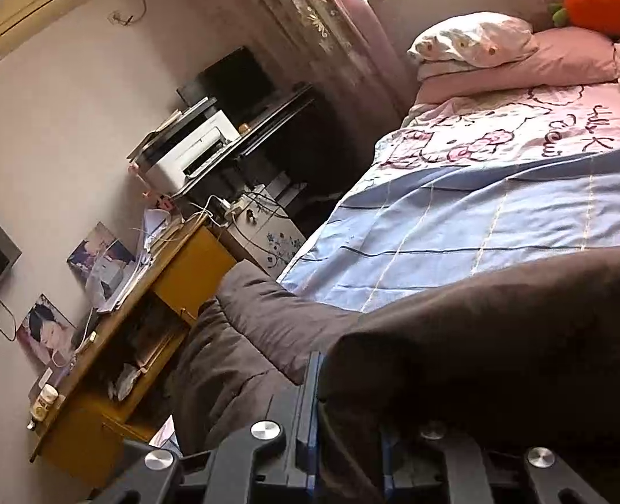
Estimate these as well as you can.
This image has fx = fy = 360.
the whole bed located at x=557, y=220/the brown padded jacket located at x=585, y=334 closer to camera - The brown padded jacket
farther of the spot at x=493, y=15 and the spot at x=59, y=387 - The spot at x=59, y=387
the spot at x=175, y=190 depth (from camera) - 58.2 inches
nearer item, the spot at x=369, y=286 vs the spot at x=295, y=183 - The spot at x=369, y=286
the spot at x=421, y=207 depth estimate - 25.7 inches
the spot at x=288, y=10 distance from viewpoint - 53.6 inches
